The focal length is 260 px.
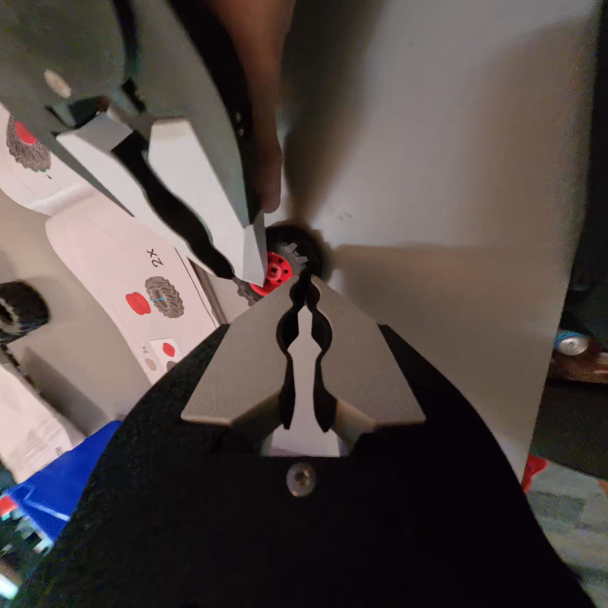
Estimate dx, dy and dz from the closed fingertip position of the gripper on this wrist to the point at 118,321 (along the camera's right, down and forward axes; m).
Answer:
(-0.182, 0.031, 0.098)

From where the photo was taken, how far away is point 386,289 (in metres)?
0.164

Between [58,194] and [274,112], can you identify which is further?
[58,194]

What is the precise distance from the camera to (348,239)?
15.9 cm

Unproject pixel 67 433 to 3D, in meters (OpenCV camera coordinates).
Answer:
(-0.294, 0.160, 0.316)

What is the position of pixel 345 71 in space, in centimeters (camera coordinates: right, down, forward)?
(2.1, -11.5, 12.6)

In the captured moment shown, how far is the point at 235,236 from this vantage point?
112 mm

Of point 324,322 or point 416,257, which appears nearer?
point 324,322

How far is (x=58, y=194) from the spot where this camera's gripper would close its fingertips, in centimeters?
20.7

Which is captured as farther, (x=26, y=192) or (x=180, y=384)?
(x=26, y=192)

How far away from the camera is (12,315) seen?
258 millimetres

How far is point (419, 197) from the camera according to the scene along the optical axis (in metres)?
0.139

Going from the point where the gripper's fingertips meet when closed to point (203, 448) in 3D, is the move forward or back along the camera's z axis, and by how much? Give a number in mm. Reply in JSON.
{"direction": "back", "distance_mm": 94}

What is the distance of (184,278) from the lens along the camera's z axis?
7.88 inches

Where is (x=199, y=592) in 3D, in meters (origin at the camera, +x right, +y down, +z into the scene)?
(-0.015, 0.042, 0.038)

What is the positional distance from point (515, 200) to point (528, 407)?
134 millimetres

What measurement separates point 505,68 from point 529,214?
6.5cm

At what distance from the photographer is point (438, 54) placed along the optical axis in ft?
0.376

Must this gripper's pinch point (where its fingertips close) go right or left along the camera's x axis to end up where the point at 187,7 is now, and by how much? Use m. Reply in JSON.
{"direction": "left", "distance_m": 0.025}

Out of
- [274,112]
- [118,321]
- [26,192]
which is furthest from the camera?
[118,321]

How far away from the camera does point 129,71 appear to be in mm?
64

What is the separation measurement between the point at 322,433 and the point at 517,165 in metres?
0.233

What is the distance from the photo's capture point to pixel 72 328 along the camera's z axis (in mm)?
283

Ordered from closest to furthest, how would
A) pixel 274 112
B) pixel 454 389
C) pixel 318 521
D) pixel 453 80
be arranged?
pixel 318 521 → pixel 454 389 → pixel 274 112 → pixel 453 80

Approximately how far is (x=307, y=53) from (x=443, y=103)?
71 mm

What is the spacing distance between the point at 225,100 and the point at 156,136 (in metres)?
0.029

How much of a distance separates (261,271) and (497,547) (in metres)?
0.131
